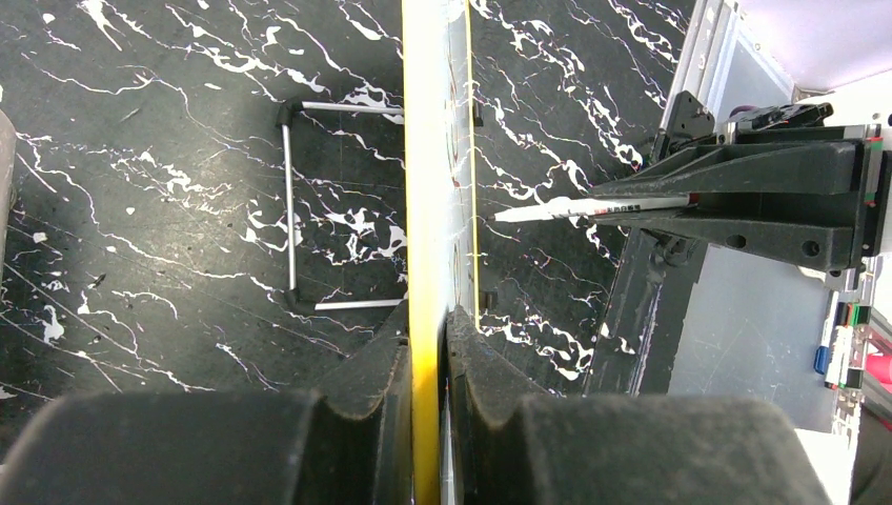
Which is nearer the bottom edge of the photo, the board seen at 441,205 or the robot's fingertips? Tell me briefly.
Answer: The robot's fingertips are nearer the bottom of the photo than the board seen at 441,205.
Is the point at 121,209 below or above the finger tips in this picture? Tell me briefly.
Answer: In the picture, the point at 121,209 is above the finger tips.
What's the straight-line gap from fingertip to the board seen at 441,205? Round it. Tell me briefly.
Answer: Approximately 5 cm.
